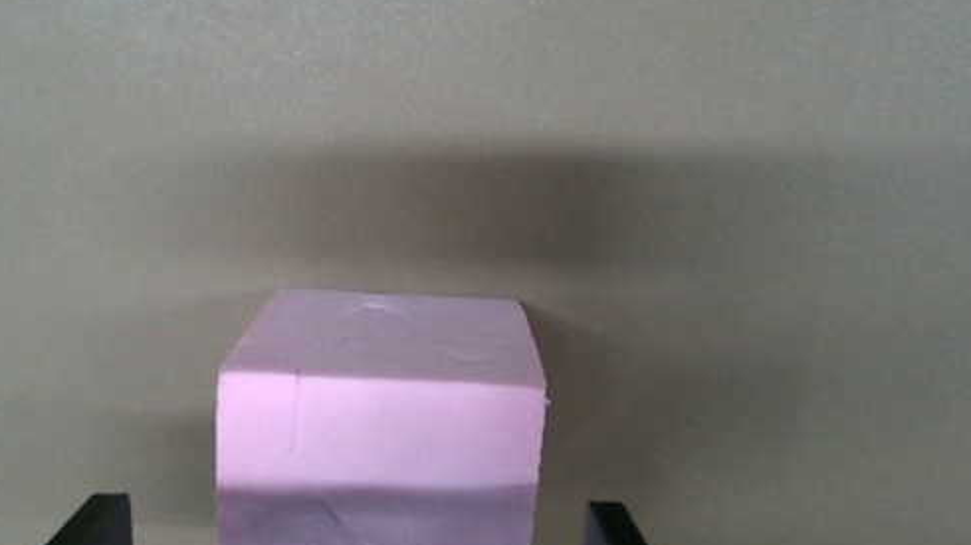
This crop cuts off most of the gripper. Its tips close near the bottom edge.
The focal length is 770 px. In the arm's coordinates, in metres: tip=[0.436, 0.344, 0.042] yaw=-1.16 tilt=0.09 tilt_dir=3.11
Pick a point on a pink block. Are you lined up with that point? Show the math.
Pink block: at (381, 419)
Where the gripper would land: (358, 540)
Offset right in the picture ≈ 0.007 m
Offset up in the picture ≈ 0.032 m
Picture right, in the arm's axes = (cos(yaw), sin(yaw)) = (cos(-1.16), sin(-1.16)) = (0.399, -0.917)
Picture up, in the arm's axes = (-sin(yaw), cos(yaw)) = (0.917, 0.399)
Move = offset right × picture right + offset up × picture up = 0.007 × (0.399, -0.917) + 0.032 × (0.917, 0.399) = (0.032, 0.006) m
New position = tip + move = (0.436, 0.344) + (0.032, 0.006) = (0.468, 0.350) m
Distance to move = √(0.032² + 0.006²) = 0.033 m
Lined up (within 0.02 m)? 0.033 ≥ 0.02, so no
